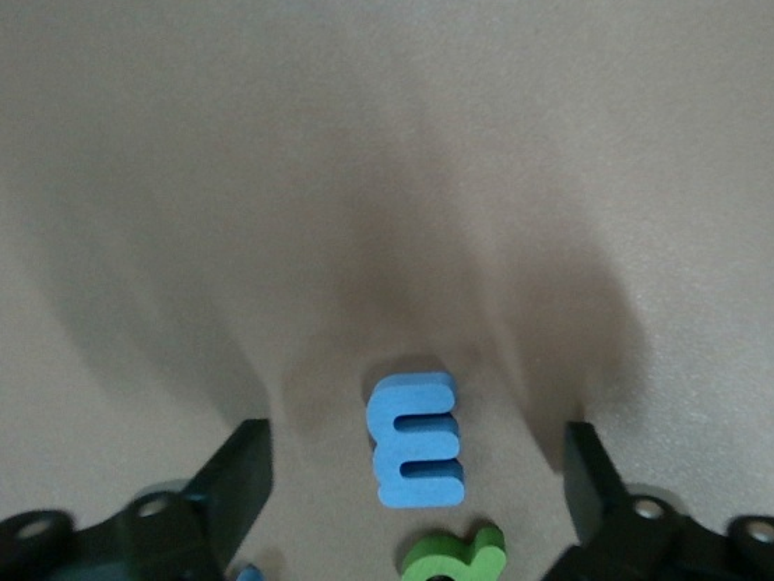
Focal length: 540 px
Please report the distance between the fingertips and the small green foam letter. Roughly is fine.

around 3 cm

